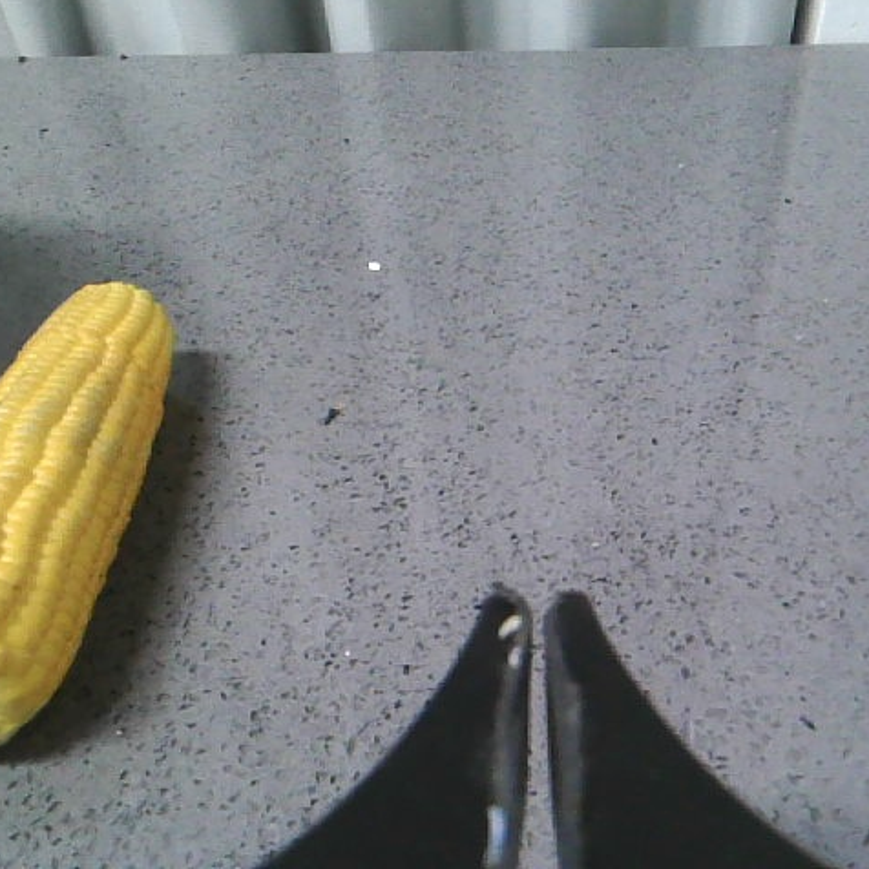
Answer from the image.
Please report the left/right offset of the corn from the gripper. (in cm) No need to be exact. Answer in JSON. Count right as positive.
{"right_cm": -13}

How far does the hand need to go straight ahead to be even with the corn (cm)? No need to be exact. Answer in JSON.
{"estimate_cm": 12}

